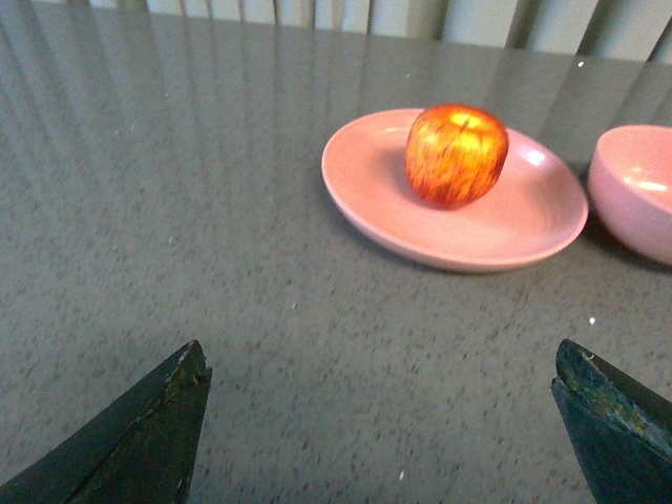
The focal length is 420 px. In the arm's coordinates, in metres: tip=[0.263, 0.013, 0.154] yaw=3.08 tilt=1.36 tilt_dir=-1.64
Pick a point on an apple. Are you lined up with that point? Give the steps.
Apple: at (458, 142)
Spot straight below the gripper: (335, 499)
Offset right in the image: about 0.073 m
Offset up in the image: about 0.189 m
Image right, in the arm's axes = (cos(yaw), sin(yaw)) = (cos(3.08), sin(3.08)) = (-0.998, 0.062)
Image up, in the arm's axes = (-sin(yaw), cos(yaw)) = (-0.062, -0.998)
Move = offset right * image right + offset up * image up = 0.073 * (-0.998, 0.062) + 0.189 * (-0.062, -0.998) = (-0.085, -0.184) m
Target = tip + move = (0.263, 0.013) + (-0.085, -0.184) = (0.178, -0.171) m
Distance to move = sqrt((-0.085)^2 + (-0.184)^2) = 0.203 m
Lined up (within 0.02 m)? 0.203 >= 0.02, so no
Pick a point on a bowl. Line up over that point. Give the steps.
Bowl: at (631, 165)
Spot straight below the gripper: (335, 499)
Offset right in the image: about 0.235 m
Offset up in the image: about 0.238 m
Image right, in the arm's axes = (cos(yaw), sin(yaw)) = (cos(3.08), sin(3.08)) = (-0.998, 0.062)
Image up, in the arm's axes = (-sin(yaw), cos(yaw)) = (-0.062, -0.998)
Move = offset right * image right + offset up * image up = 0.235 * (-0.998, 0.062) + 0.238 * (-0.062, -0.998) = (-0.249, -0.223) m
Target = tip + move = (0.263, 0.013) + (-0.249, -0.223) = (0.014, -0.210) m
Distance to move = sqrt((-0.249)^2 + (-0.223)^2) = 0.334 m
Already lined up (within 0.02 m)? 0.334 >= 0.02, so no
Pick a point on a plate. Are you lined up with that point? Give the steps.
Plate: at (532, 214)
Spot straight below the gripper: (335, 499)
Offset right in the image: about 0.148 m
Offset up in the image: about 0.196 m
Image right, in the arm's axes = (cos(yaw), sin(yaw)) = (cos(3.08), sin(3.08)) = (-0.998, 0.062)
Image up, in the arm's axes = (-sin(yaw), cos(yaw)) = (-0.062, -0.998)
Move = offset right * image right + offset up * image up = 0.148 * (-0.998, 0.062) + 0.196 * (-0.062, -0.998) = (-0.160, -0.186) m
Target = tip + move = (0.263, 0.013) + (-0.160, -0.186) = (0.103, -0.173) m
Distance to move = sqrt((-0.160)^2 + (-0.186)^2) = 0.245 m
Lined up (within 0.02 m)? 0.245 >= 0.02, so no
